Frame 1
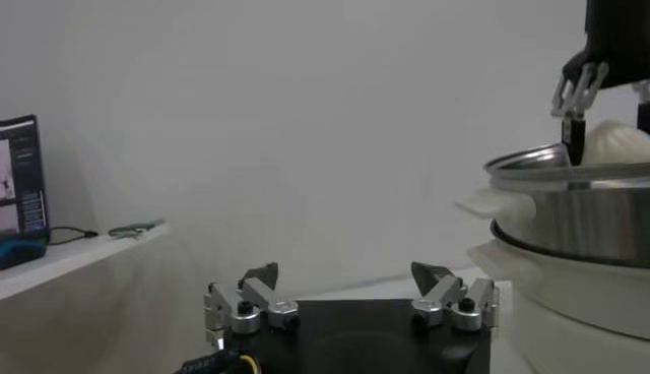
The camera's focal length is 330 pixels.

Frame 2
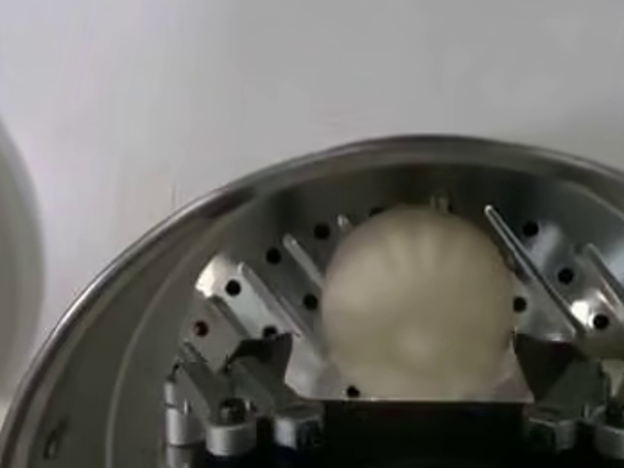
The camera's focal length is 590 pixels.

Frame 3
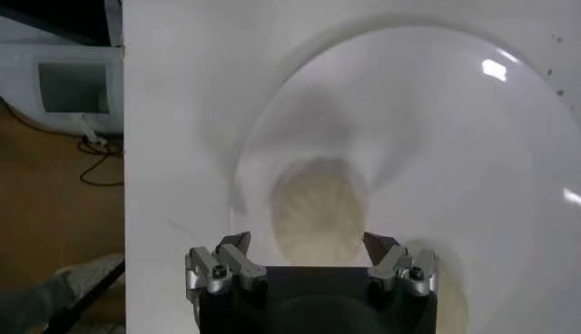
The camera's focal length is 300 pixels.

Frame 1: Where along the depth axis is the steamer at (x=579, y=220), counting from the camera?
The steamer at (x=579, y=220) has a depth from the camera of 9.7 inches.
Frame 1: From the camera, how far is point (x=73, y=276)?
Looking through the camera, point (x=73, y=276) is about 29.6 inches away.
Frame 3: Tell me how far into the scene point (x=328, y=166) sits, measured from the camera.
The estimated depth of point (x=328, y=166) from the camera is 10.8 inches.
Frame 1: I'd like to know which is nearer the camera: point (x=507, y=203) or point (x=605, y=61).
The nearer to the camera, of point (x=507, y=203) and point (x=605, y=61), is point (x=507, y=203).
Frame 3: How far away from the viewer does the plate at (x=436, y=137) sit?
Along the camera's viewing axis, the plate at (x=436, y=137) is 10.8 inches out.
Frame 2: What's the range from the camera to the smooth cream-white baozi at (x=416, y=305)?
The camera sees the smooth cream-white baozi at (x=416, y=305) at a depth of 8.0 inches.
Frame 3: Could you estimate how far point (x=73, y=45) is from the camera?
From the lens, point (x=73, y=45) is about 28.1 inches away.
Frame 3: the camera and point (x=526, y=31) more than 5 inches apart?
yep
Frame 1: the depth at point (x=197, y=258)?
The depth of point (x=197, y=258) is 28.2 inches.
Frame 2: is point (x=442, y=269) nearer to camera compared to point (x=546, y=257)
yep
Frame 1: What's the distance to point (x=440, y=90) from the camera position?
The depth of point (x=440, y=90) is 24.8 inches.
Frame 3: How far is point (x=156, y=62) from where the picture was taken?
Point (x=156, y=62) sits 10.7 inches from the camera.
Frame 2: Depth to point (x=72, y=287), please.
From where the picture was taken, point (x=72, y=287) is about 17.0 inches away.
